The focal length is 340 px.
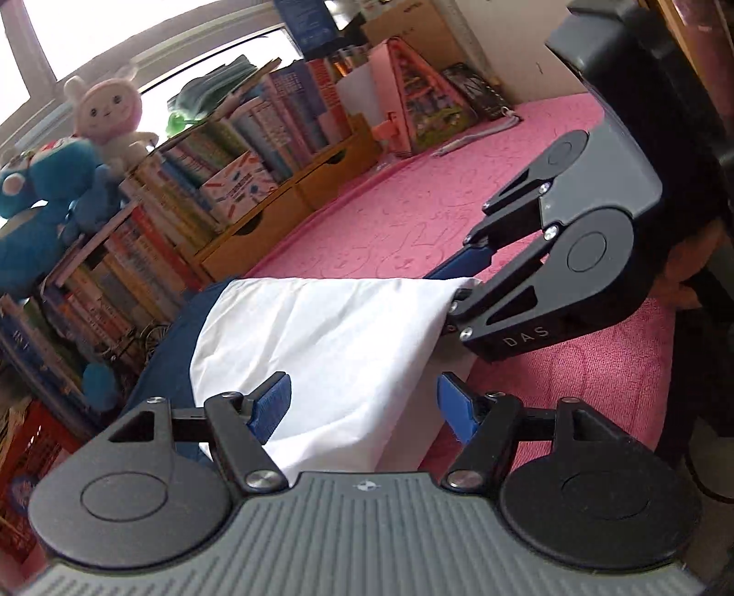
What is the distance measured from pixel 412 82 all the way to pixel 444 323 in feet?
1.938

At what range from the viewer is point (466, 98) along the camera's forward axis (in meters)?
0.595

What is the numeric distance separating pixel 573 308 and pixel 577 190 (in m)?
0.062

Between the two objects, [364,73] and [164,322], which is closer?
[164,322]

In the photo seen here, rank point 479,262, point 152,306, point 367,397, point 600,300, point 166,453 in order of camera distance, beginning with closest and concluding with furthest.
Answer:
point 166,453 → point 600,300 → point 367,397 → point 479,262 → point 152,306

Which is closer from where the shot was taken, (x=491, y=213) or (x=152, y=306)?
(x=491, y=213)

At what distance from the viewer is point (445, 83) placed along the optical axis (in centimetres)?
56.9

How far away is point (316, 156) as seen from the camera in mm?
685

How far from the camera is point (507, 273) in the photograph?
0.136m

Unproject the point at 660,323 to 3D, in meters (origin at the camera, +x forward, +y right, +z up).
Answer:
(0.132, 0.157, -0.014)

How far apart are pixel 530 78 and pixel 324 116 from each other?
46.7 cm

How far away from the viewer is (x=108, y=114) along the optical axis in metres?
0.450

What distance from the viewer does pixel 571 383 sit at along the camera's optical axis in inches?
5.71

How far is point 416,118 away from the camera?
593mm

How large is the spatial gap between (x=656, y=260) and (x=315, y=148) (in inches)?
28.18

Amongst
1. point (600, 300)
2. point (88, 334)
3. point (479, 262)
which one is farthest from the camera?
point (88, 334)

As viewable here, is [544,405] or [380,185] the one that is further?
[380,185]

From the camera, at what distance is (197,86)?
1.821 feet

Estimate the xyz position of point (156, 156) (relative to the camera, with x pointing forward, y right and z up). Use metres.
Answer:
(0.521, -0.396, 0.266)

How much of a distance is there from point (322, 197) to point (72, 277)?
1.637ft

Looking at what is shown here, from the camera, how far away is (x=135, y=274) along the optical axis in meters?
0.494

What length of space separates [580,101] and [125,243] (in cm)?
83.8

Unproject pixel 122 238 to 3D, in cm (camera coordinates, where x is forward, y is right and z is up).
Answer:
(47.1, -41.5, 9.9)
